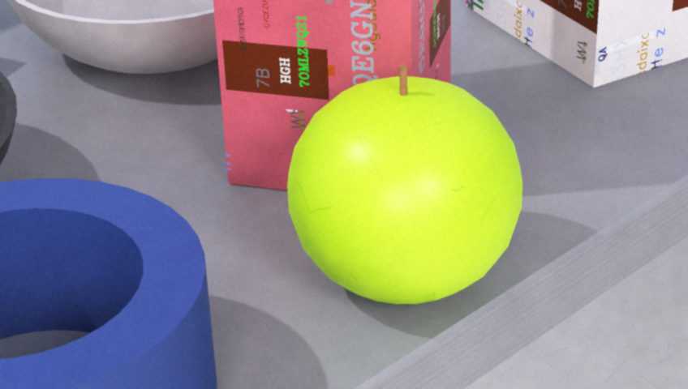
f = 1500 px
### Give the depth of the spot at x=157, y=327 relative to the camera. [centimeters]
41.6 centimeters

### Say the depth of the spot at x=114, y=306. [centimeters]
48.1 centimeters

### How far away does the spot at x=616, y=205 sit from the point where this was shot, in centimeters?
54.9 centimeters

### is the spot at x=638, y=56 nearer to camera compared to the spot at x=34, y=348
No

